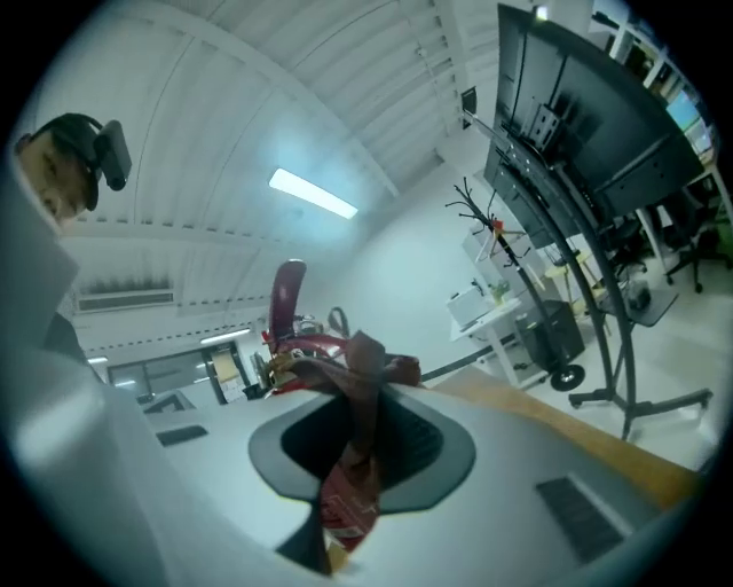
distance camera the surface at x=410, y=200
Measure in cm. roughly 243.5cm
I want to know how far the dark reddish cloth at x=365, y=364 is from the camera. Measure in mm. roughly 100mm
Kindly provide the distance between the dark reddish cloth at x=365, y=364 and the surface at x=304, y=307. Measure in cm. roughly 376.8cm
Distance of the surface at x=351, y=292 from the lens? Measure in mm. roughly 3012mm
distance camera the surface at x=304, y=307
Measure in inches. roughly 142.2in
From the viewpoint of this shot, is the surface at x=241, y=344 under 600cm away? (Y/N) Y
